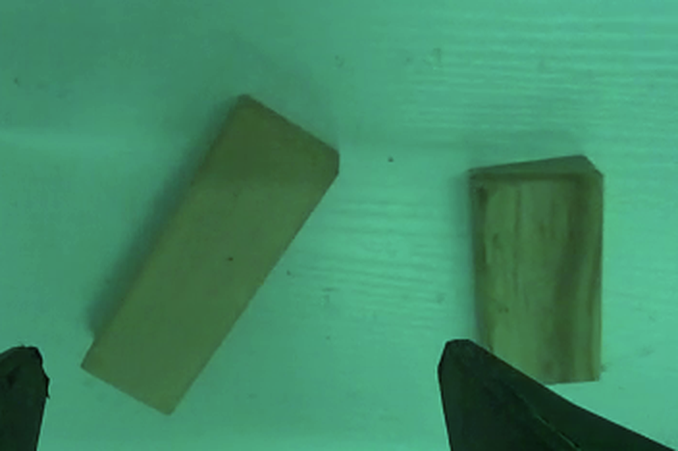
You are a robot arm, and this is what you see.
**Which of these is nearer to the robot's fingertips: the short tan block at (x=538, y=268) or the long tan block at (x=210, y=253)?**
long tan block

